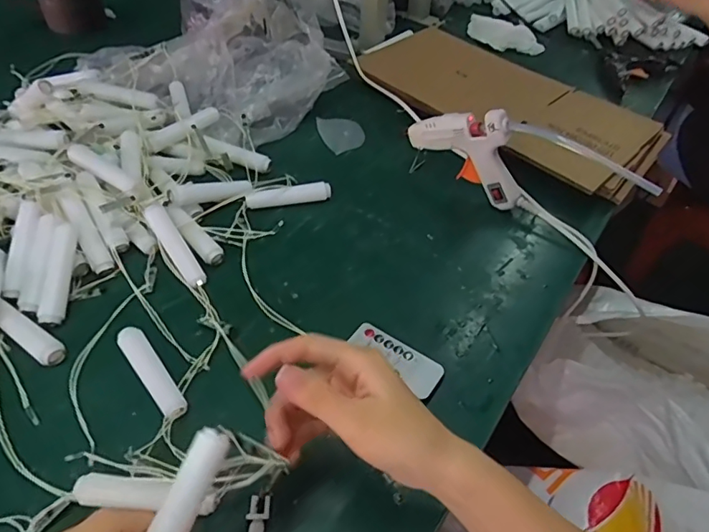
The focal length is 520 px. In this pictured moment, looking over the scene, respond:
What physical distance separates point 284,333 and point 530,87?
514 millimetres

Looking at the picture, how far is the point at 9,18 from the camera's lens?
2.735 feet

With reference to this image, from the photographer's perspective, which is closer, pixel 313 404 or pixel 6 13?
pixel 313 404

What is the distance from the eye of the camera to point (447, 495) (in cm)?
30.5

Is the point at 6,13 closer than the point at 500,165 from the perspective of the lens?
No

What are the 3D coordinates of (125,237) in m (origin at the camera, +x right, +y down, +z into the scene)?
(-0.216, -0.027, 0.513)

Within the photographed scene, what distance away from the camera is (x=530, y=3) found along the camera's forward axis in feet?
3.514

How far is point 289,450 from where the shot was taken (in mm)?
314

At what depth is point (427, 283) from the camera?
1.665 ft

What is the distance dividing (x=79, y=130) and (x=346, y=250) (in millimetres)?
328

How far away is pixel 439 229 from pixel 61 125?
16.97 inches

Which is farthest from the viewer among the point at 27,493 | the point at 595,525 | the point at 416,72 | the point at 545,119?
the point at 416,72

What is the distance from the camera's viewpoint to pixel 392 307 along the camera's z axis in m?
0.482

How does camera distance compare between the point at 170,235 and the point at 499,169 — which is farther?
the point at 499,169

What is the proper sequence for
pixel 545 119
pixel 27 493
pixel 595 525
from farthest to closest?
pixel 545 119, pixel 595 525, pixel 27 493

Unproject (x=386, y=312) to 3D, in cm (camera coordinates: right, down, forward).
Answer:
(2.9, 4.3, 47.6)

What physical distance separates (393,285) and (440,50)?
0.442 m

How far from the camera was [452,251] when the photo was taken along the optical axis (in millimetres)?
534

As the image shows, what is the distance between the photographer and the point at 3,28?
0.818 m

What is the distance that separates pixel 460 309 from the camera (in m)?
0.489

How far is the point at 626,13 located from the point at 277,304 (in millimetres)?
907

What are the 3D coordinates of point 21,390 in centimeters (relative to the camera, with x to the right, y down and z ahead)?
(-25.3, 9.5, 41.8)

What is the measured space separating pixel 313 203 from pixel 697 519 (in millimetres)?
517
